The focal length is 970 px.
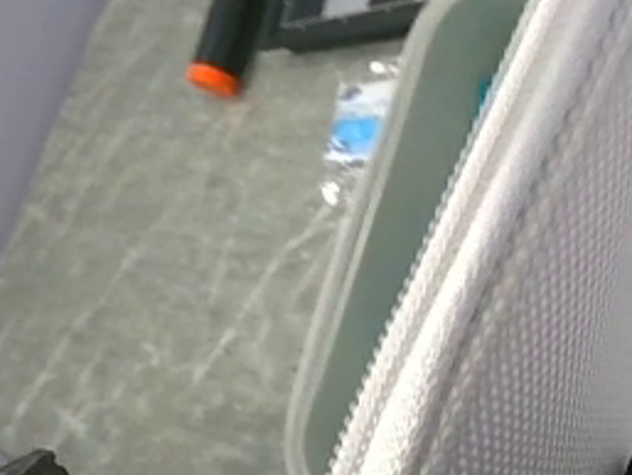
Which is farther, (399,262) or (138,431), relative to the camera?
(138,431)

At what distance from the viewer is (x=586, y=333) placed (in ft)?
0.399

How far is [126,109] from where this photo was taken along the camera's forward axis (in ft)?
2.556

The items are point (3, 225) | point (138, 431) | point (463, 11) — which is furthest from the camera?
point (3, 225)

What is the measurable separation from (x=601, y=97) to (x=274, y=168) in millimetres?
517

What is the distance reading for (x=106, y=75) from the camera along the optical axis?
0.819 metres

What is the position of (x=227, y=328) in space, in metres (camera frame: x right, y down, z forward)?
(-0.055, 0.058, 0.607)

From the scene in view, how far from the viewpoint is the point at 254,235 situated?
24.41 inches

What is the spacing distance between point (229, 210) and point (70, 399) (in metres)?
0.189

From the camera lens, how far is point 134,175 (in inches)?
29.09

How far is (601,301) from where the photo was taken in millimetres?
123

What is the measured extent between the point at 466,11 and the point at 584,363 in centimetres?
35.0

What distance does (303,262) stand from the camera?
0.579 meters

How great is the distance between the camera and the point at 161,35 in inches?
30.63

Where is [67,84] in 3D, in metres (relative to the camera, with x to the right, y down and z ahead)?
(-0.219, -0.133, 0.895)

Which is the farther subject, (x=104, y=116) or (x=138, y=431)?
(x=104, y=116)

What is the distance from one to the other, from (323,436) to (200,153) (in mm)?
313
